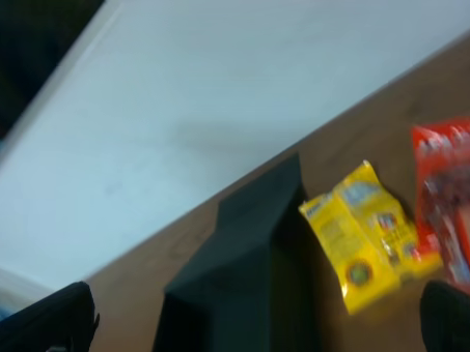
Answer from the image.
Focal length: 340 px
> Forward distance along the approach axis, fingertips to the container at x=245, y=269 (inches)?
10.8
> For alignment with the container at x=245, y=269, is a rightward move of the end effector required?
no
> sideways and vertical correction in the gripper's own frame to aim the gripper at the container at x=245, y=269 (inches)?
0.4 to the left, 8.1 down
